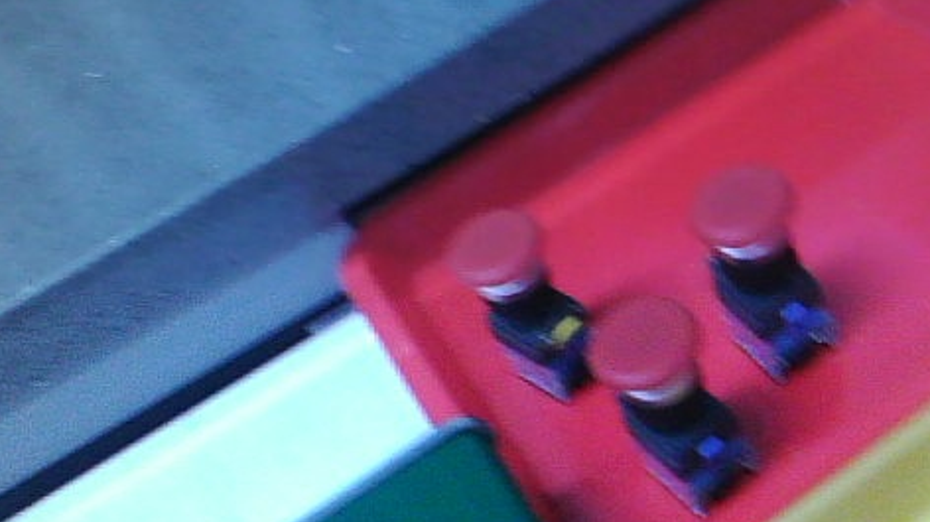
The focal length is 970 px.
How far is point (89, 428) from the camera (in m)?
0.462
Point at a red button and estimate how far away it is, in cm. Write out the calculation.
Location: (643, 349)
Edges: (592, 343), (696, 343)
Size in pixels = 696 - 592 = 104 px
True size ≈ 3.5 cm
Depth = focal length * true size / size in pixels = 970 * 3.5 / 104 = 32.6 cm
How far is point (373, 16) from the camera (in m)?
0.466
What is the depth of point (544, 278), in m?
0.371
